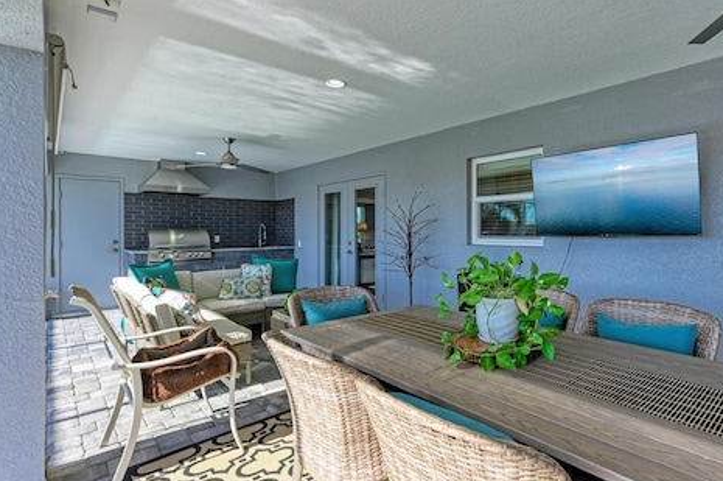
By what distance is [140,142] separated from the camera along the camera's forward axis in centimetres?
567

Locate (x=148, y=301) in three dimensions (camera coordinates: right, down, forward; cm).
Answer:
(-145, 41, 302)

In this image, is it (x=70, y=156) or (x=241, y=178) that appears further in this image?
(x=241, y=178)

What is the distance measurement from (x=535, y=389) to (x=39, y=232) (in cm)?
219

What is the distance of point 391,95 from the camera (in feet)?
10.9

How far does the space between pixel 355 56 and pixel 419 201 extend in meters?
2.33

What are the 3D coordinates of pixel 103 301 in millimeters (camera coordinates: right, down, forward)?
(-3993, 938, 6968)

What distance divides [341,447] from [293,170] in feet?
21.2

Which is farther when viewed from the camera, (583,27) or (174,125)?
(174,125)

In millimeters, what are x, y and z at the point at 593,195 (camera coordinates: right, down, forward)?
(1808, -352, 2847)

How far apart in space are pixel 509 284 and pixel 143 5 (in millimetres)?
2249

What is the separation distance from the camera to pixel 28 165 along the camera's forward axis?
1.92 metres

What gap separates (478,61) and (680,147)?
1471mm

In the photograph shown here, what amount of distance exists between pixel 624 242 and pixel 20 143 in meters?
3.64

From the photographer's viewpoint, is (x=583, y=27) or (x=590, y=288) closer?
(x=583, y=27)

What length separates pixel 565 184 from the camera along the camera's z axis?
303 cm

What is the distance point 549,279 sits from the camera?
1456 millimetres

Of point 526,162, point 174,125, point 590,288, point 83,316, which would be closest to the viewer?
point 590,288

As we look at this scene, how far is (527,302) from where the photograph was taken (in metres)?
1.47

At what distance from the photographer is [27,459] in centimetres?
201

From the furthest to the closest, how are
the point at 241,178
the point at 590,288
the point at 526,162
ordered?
1. the point at 241,178
2. the point at 526,162
3. the point at 590,288

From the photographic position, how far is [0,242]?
190 centimetres

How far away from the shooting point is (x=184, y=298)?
318 cm
